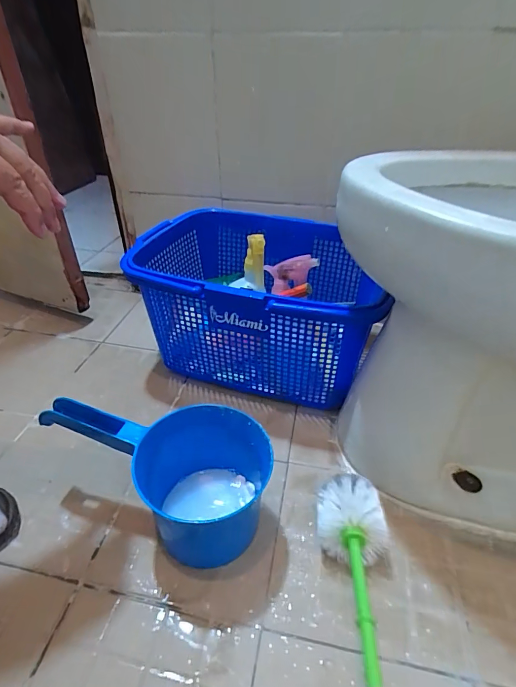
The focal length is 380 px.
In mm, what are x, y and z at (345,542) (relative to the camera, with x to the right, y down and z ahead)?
(92, 212, 401)

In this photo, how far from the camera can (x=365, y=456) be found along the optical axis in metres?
0.510

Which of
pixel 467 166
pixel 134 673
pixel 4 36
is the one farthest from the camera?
pixel 4 36

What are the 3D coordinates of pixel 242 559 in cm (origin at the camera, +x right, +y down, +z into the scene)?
(-1.8, 24.7, 43.2)

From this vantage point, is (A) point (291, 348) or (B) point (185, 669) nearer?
(B) point (185, 669)

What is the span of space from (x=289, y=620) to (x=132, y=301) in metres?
0.723

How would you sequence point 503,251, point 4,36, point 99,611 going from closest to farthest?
point 503,251 → point 99,611 → point 4,36

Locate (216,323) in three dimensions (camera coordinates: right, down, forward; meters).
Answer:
(-0.061, -0.030, 0.553)

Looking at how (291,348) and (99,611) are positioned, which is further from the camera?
(291,348)

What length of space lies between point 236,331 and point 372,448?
0.808 feet

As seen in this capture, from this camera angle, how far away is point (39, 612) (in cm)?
38.8

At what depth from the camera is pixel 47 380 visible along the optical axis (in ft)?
2.189

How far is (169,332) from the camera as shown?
60.6 cm

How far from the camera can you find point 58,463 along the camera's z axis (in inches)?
20.94

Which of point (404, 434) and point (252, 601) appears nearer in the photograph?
point (252, 601)

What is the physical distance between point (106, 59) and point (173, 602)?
842mm

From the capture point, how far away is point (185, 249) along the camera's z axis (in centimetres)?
73.2

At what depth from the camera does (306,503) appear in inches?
19.16

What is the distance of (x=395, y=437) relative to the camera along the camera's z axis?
0.480 meters

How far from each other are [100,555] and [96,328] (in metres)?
0.483

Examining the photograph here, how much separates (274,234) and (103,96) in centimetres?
40.7

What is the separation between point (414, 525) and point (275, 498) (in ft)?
0.579

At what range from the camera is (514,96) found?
581 millimetres
